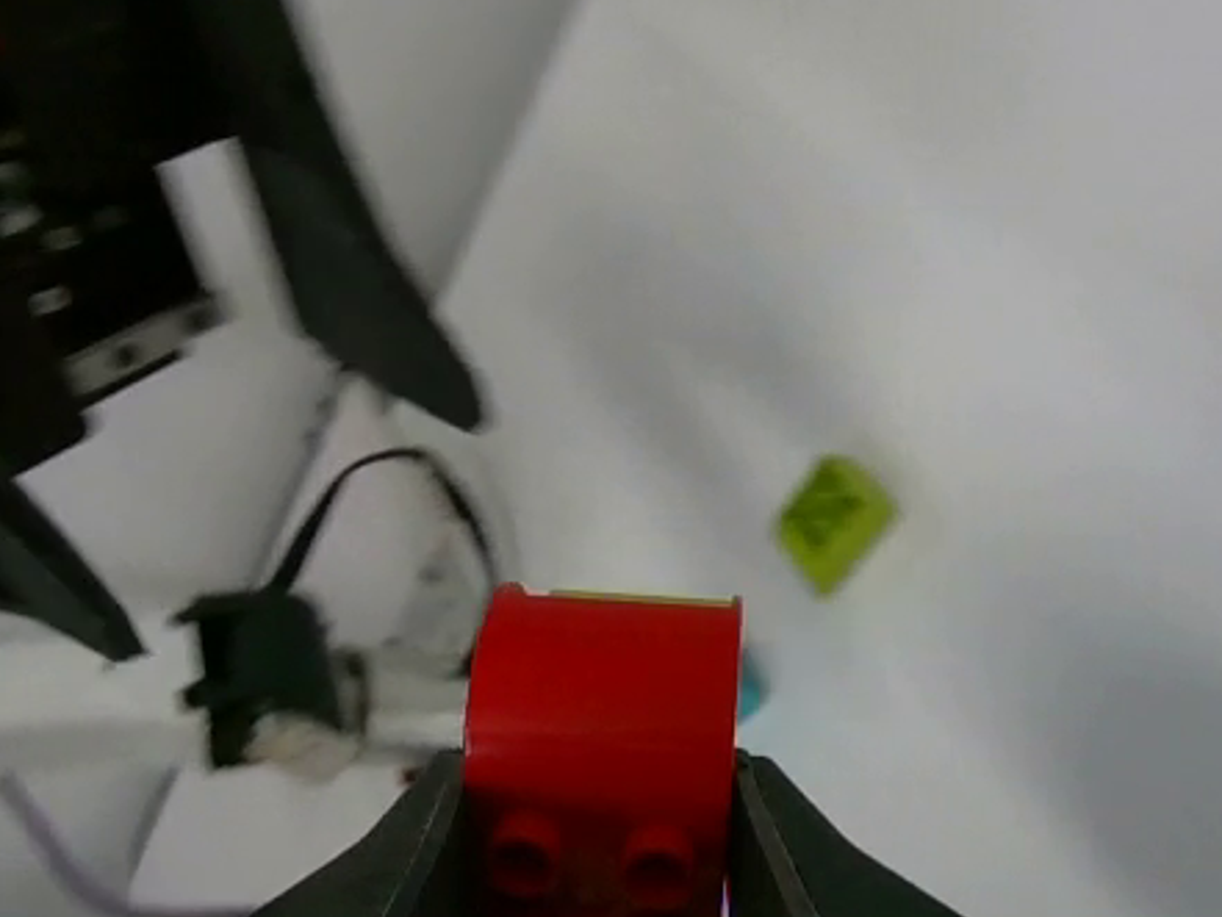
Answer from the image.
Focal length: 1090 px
- From the camera's view, the yellow-green brick at (835, 519) is not on which side of the red lego at (599, 693): left or right?
= left
- Going left to right through the image, is the red lego at (599, 693) the first of the yellow-green brick at (835, 519) and the red lego at (599, 693) you would count?
= yes
- To bring the camera into contact with one of the yellow-green brick at (835, 519) or the red lego at (599, 693), which needs less travel?
= the red lego
